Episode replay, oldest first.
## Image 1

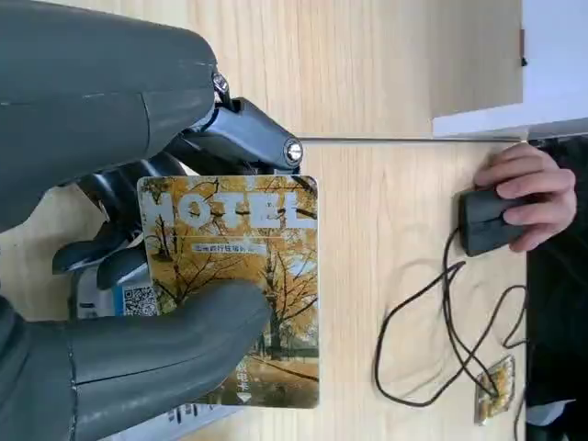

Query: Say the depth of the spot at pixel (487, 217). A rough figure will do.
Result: 14 in.
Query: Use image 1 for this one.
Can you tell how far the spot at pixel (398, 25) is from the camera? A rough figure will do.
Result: 11 in.
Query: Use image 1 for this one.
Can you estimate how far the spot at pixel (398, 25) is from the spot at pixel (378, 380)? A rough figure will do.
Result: 10 in.
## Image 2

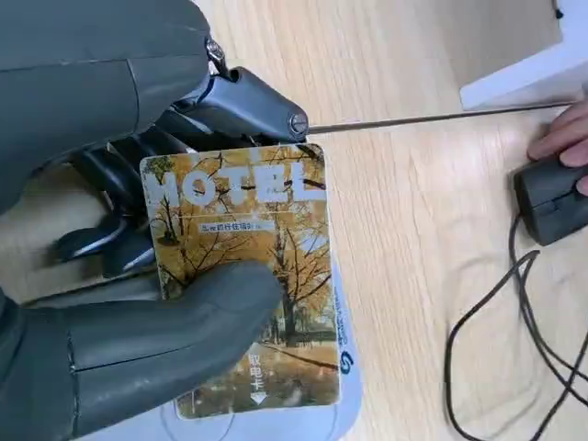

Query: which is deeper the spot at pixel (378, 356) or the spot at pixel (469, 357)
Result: The spot at pixel (469, 357).
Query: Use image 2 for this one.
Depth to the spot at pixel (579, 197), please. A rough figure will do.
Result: 11 in.
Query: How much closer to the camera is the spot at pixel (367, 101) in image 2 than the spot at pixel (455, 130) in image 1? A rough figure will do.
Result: 4 in.
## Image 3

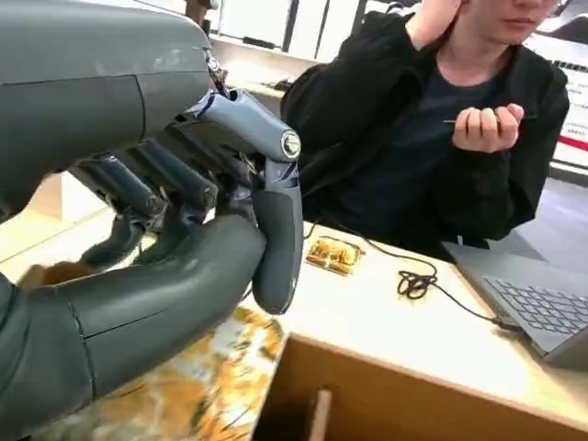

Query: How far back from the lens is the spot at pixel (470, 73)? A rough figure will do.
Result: 27 in.
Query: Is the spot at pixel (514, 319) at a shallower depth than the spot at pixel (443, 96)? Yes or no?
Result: Yes.
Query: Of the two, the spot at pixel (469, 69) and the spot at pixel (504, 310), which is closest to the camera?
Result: The spot at pixel (504, 310).
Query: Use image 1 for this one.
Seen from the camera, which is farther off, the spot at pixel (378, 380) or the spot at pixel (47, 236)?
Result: The spot at pixel (378, 380).
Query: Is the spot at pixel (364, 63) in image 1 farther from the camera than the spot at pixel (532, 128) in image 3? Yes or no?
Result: No.
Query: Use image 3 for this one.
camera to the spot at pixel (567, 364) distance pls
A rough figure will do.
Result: 14 in.
